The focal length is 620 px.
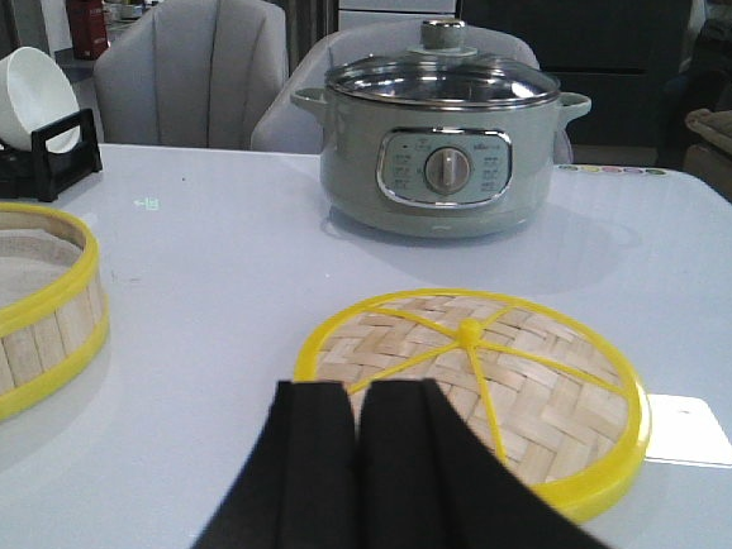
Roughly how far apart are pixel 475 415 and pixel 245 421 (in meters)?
0.14

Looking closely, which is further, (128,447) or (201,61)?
(201,61)

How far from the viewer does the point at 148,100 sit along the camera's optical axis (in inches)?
58.95

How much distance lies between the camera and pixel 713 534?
0.32m

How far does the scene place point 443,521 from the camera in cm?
8.1

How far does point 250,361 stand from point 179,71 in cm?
124.3

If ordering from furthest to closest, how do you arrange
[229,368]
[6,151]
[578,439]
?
[6,151], [229,368], [578,439]

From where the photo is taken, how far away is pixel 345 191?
0.61 metres

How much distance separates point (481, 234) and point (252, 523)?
55.5cm

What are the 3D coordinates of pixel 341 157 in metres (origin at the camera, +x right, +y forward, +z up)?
(-0.024, 0.603, 0.114)

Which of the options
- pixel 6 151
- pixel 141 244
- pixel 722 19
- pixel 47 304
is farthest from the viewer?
pixel 722 19

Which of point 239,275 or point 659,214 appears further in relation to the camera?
point 659,214

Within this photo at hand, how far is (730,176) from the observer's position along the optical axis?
57.02 inches

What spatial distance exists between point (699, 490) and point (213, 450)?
26.8 centimetres

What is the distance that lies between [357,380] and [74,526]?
0.542ft

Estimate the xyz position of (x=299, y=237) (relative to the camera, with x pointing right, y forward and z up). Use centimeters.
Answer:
(-6.7, 62.5, 3.8)

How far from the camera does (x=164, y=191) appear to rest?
73.1 centimetres

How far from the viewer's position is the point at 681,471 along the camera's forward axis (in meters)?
0.36

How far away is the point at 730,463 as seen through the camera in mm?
366

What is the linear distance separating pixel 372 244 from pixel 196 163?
0.34m

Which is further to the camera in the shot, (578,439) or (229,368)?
(229,368)

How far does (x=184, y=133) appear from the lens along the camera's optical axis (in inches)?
60.38

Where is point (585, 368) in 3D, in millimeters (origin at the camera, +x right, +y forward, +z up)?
(137, 395, -59)
